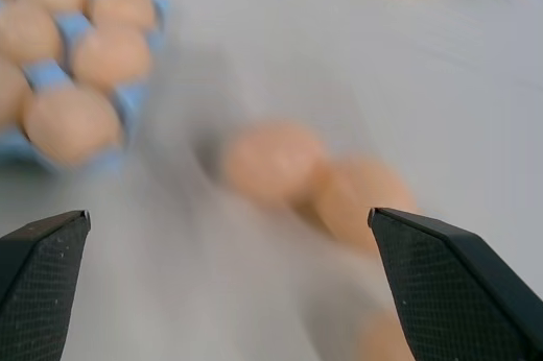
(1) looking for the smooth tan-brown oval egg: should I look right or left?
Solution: left
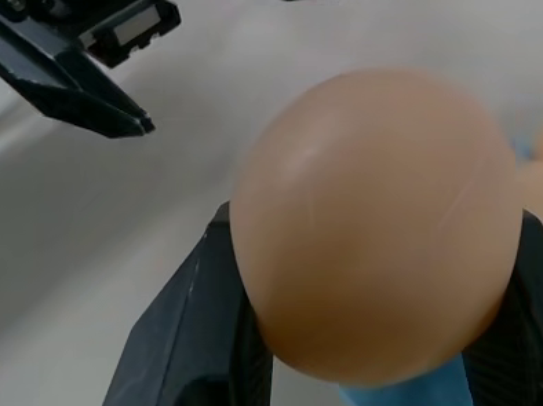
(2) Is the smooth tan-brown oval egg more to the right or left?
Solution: right
